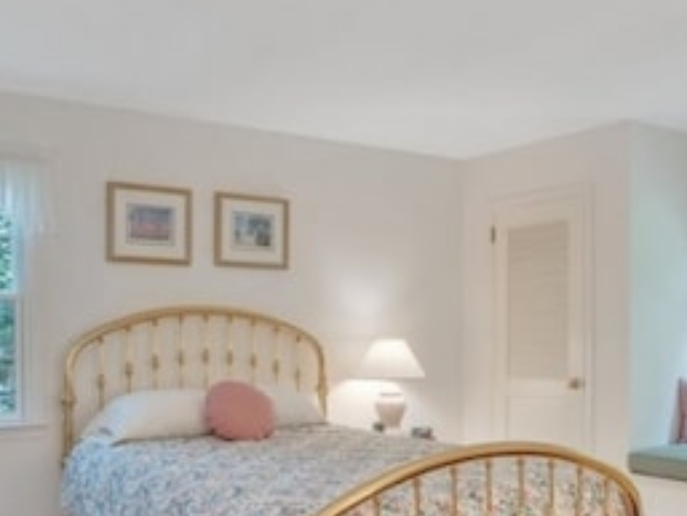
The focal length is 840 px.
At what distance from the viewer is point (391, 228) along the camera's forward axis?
17.7ft

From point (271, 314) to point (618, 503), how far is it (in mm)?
2432

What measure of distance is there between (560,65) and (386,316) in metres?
2.02

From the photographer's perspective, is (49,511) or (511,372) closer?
(49,511)

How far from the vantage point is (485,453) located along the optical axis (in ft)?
8.08

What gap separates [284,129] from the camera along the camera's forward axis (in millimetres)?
4917

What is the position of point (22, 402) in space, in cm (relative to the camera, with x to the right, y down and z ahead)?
(-157, 71, 398)

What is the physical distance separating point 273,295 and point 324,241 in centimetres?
48

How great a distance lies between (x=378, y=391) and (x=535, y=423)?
39.1 inches

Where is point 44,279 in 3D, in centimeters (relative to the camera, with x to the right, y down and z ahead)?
(-148, 12, 409)

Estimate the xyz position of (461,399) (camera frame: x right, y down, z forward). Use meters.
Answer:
(0.79, 0.97, 5.60)

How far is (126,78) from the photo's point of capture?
13.0 ft

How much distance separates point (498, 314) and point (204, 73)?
2500 mm

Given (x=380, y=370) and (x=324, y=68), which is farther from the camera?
(x=380, y=370)

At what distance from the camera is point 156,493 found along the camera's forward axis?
9.56 ft

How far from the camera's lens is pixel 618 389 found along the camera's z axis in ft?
15.0

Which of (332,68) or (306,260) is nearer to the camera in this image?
(332,68)

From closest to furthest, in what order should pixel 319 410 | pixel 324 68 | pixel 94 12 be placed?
1. pixel 94 12
2. pixel 324 68
3. pixel 319 410

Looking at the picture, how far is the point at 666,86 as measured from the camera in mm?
4148

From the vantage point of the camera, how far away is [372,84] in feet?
13.4

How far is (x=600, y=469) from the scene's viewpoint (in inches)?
107

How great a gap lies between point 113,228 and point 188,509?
2057 mm

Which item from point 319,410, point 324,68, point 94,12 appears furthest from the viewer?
point 319,410
